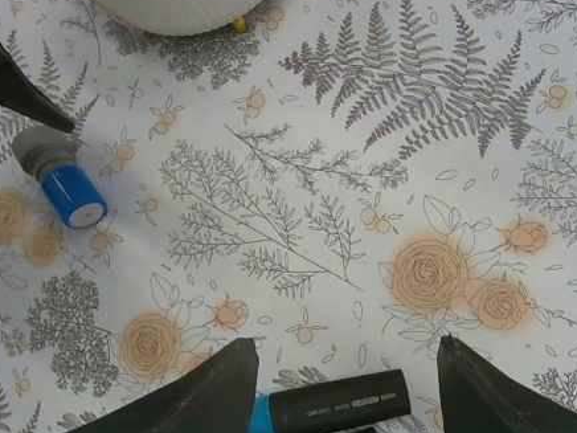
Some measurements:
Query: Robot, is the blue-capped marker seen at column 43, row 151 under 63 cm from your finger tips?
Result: Yes.
